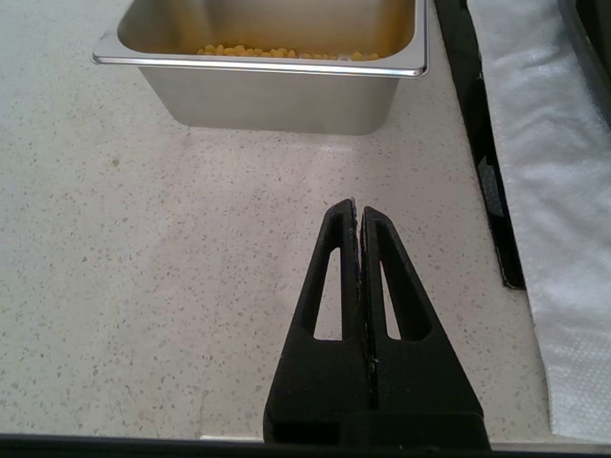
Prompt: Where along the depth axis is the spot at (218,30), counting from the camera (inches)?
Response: Approx. 17 in

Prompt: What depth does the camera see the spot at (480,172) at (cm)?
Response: Approx. 33 cm

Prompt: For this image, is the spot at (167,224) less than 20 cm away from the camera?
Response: No

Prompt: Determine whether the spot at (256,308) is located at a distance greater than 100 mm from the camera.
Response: Yes

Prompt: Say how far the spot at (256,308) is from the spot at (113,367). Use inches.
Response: Approx. 4 in

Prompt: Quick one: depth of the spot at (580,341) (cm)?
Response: Approx. 25 cm

